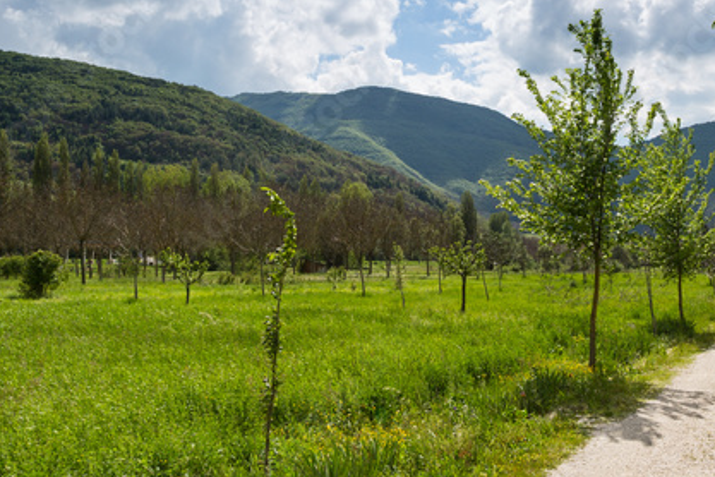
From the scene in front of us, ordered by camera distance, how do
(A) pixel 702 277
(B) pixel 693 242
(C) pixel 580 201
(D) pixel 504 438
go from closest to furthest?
(D) pixel 504 438 → (C) pixel 580 201 → (B) pixel 693 242 → (A) pixel 702 277

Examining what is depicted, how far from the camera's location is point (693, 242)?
23.0 metres

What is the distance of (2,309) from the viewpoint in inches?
1164

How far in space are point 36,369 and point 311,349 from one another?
20.4ft

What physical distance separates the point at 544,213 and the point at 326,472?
929 centimetres

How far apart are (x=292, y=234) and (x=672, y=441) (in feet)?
22.2

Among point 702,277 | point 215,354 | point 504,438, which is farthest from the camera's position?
point 702,277

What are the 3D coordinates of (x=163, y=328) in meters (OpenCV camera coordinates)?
(-6.04, 2.71, 22.12)

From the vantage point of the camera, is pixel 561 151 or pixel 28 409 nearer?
pixel 28 409

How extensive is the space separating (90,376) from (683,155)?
1994cm

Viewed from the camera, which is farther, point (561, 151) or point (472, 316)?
point (472, 316)

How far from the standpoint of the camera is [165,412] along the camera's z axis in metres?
11.2

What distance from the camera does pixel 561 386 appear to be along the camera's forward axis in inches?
503

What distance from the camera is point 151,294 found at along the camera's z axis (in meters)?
44.0

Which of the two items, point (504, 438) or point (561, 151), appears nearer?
point (504, 438)

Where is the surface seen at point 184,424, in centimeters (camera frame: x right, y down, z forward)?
(-252, 276, 1061)

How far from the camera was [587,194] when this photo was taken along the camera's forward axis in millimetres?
14513

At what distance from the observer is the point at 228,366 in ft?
49.9

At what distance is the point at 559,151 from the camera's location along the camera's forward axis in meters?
14.7

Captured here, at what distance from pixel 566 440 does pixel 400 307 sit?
19578mm

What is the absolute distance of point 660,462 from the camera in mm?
8875

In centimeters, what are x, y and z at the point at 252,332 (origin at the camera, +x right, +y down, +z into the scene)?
(-301, 273, 2083)

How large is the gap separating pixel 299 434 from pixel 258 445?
3.52ft
